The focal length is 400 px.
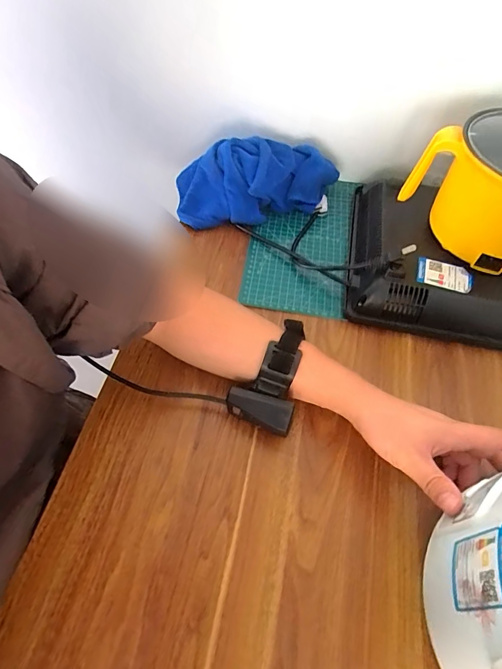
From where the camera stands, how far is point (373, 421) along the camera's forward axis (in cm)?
37.4

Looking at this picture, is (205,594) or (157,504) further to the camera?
(157,504)

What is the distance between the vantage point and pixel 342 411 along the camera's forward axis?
39.1 centimetres

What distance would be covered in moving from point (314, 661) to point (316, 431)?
0.19 m

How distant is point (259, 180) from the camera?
23.25 inches

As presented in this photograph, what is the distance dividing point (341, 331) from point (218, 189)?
0.919 feet

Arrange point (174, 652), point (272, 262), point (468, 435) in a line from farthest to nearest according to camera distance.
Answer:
point (272, 262) → point (468, 435) → point (174, 652)

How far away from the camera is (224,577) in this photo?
348mm

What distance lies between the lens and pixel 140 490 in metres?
0.38

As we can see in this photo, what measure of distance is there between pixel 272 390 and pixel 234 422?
5.7cm

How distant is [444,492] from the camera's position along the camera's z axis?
32.6 cm

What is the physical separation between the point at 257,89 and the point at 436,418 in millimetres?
462

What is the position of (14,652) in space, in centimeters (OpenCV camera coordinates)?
(-18.3, 24.7, 31.0)

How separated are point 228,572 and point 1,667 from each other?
0.597ft

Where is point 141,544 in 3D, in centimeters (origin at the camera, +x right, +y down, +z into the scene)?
(-9.8, 18.8, 35.7)

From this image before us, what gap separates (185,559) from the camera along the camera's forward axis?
13.92 inches

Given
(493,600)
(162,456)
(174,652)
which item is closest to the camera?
(493,600)

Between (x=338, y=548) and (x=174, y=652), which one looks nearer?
(x=174, y=652)

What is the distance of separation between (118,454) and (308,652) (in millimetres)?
239

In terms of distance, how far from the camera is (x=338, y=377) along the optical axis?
1.281 ft

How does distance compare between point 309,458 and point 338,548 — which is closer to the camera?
point 338,548

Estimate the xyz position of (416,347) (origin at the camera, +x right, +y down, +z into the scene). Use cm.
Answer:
(20.3, 1.6, 49.0)

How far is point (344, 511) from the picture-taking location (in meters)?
0.39
